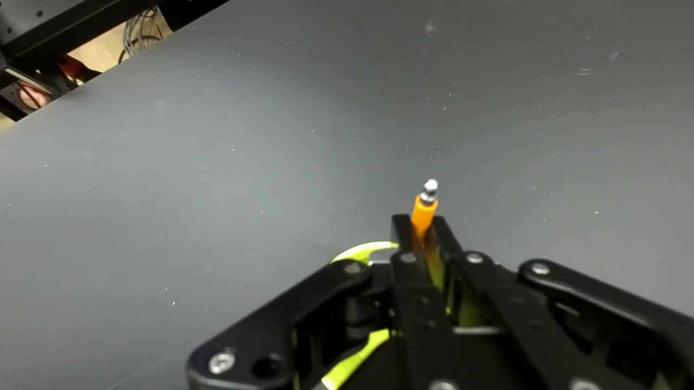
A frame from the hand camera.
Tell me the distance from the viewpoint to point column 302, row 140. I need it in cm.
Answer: 33.0 centimetres.
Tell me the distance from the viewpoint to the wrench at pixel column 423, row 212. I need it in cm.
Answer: 15.5 centimetres.
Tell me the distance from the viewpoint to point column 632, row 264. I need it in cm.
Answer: 29.8 centimetres.
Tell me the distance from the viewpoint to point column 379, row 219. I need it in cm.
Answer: 31.5 centimetres.
